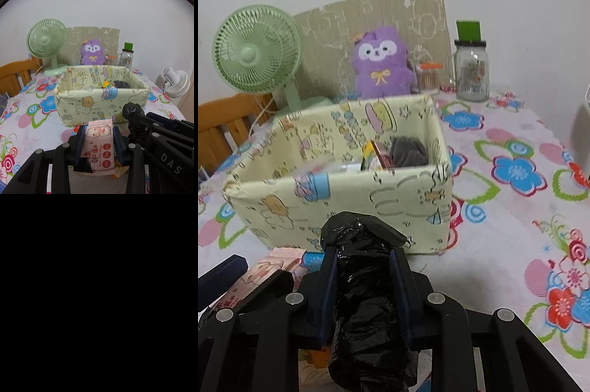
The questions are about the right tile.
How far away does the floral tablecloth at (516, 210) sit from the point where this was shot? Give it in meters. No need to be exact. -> around 0.23 m
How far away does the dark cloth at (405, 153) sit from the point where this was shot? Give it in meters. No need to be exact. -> around 0.22 m
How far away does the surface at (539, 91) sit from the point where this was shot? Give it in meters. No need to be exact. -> around 0.54 m
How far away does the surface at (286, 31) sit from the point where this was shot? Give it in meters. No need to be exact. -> around 0.33 m
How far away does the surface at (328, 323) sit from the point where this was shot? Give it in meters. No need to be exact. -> around 0.07 m
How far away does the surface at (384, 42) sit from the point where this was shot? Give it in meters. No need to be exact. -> around 0.46 m
